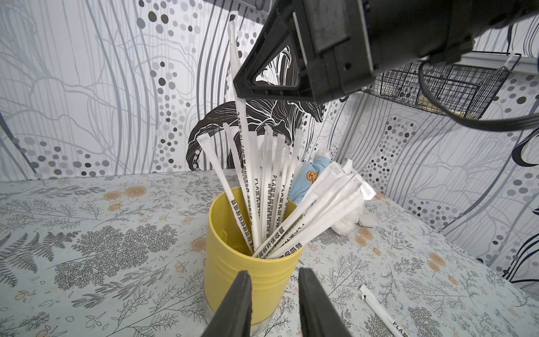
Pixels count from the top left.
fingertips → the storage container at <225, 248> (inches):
4
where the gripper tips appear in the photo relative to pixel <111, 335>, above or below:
above
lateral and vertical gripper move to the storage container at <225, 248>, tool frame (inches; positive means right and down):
(-2, 2)
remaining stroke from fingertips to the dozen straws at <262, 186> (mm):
160
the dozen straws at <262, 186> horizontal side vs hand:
left
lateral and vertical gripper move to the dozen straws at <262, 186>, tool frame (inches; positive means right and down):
(-1, 2)
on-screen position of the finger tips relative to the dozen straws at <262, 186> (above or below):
below
